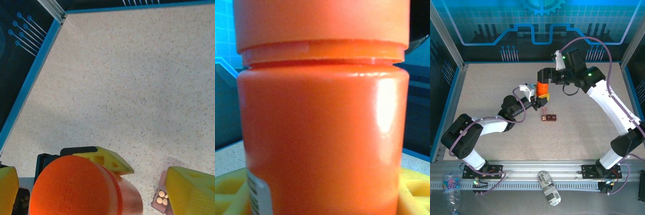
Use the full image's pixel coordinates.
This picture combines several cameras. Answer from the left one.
**Question:** Report the horizontal and vertical correction that brings the gripper in line with the cap at [67, 188].
**Answer:** 1.3cm to the left; 0.7cm down

